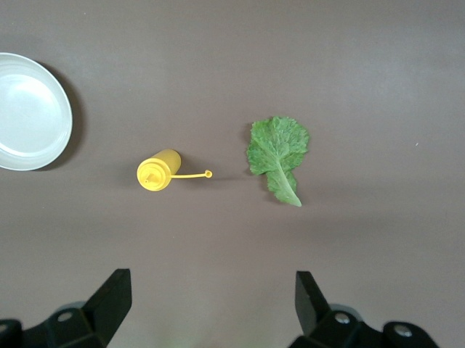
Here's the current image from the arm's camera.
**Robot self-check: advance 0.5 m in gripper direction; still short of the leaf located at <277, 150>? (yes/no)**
no

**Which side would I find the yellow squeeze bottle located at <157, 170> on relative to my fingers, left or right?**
left

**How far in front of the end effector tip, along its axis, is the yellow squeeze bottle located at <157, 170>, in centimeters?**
22.8 cm

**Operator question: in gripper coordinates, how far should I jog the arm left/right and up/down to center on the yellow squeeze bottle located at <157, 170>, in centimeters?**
left 9.3 cm / up 4.0 cm

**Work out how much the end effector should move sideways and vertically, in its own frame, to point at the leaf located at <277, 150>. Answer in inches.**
right 3.6 in / up 2.5 in

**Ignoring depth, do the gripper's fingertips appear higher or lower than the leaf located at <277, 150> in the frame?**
lower

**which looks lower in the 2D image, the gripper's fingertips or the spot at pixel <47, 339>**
the spot at pixel <47, 339>

